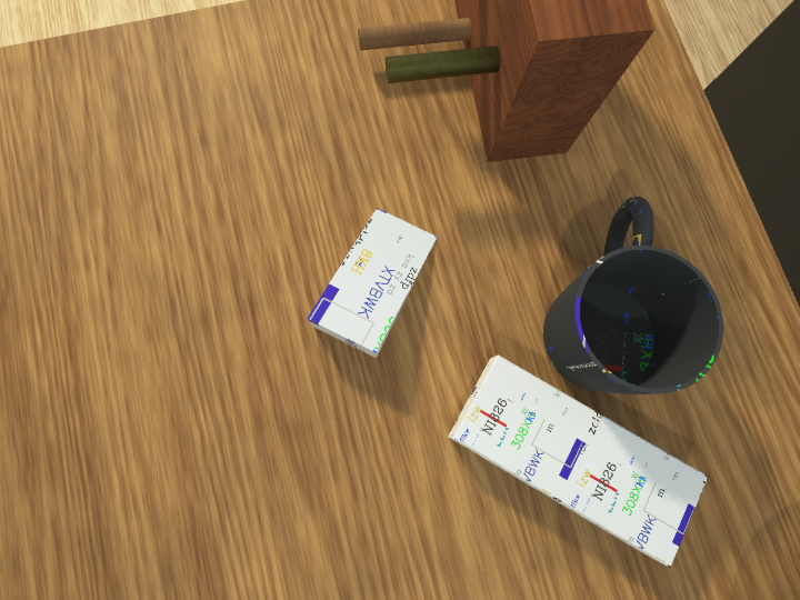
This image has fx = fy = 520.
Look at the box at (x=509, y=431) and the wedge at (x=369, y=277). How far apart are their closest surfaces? 5.7 centimeters
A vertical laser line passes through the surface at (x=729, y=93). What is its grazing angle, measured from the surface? 0 degrees
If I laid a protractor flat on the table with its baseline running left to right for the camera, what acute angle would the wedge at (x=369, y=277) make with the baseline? 64 degrees
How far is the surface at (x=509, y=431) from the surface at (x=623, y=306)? 10.3 centimeters
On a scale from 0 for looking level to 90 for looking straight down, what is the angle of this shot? 77 degrees
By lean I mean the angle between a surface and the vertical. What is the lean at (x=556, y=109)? 0 degrees
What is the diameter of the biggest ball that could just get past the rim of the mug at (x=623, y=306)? 6.7 centimeters
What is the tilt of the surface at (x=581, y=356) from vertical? 1 degree
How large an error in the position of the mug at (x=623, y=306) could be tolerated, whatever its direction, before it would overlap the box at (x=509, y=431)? 1.0 centimeters
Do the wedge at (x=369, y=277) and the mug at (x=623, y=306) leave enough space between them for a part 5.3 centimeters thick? Yes
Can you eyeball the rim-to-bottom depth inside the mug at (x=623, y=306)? 5.3 centimeters
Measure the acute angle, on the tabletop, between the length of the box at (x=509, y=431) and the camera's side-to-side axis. 30 degrees
